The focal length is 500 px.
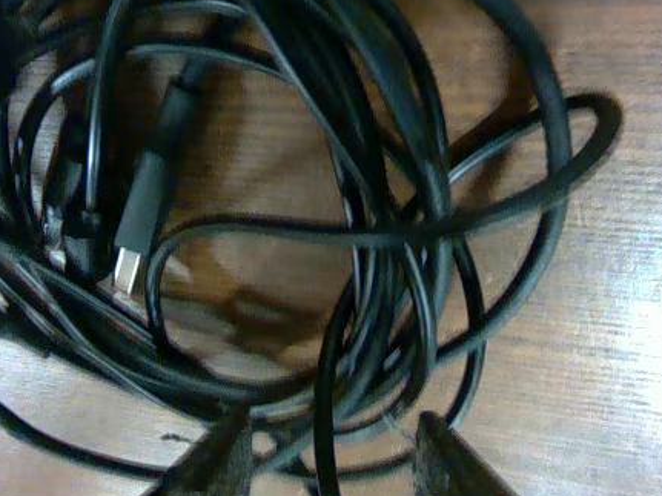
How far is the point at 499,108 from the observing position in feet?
0.30

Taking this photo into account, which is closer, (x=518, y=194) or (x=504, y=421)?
(x=518, y=194)

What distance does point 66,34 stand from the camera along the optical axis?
99 mm

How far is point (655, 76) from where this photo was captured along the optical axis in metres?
0.08

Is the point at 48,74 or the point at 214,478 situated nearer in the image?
the point at 214,478

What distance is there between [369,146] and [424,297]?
2.9 cm

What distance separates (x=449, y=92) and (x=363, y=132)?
1.9cm

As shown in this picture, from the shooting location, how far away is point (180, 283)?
12.8cm

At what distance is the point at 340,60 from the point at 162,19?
0.04 metres

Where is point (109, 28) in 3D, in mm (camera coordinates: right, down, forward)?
(-42, -41, 94)

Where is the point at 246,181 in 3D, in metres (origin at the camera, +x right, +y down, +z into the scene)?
(-0.018, -0.014, 0.110)

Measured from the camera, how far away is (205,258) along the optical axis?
0.12 metres

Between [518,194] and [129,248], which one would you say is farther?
[129,248]

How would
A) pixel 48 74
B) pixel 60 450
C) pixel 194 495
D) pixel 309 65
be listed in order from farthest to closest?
pixel 60 450 → pixel 48 74 → pixel 309 65 → pixel 194 495

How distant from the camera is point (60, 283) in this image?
121mm

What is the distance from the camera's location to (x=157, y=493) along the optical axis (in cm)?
6.1

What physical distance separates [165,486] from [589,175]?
8.4cm

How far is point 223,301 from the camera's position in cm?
12.7

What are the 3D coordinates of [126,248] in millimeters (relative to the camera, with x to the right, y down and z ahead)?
(-46, 0, 112)

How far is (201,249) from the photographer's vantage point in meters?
0.12

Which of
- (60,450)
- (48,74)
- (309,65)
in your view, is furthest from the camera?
(60,450)

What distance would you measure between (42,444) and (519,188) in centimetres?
17.1

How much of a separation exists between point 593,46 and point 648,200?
0.03 metres
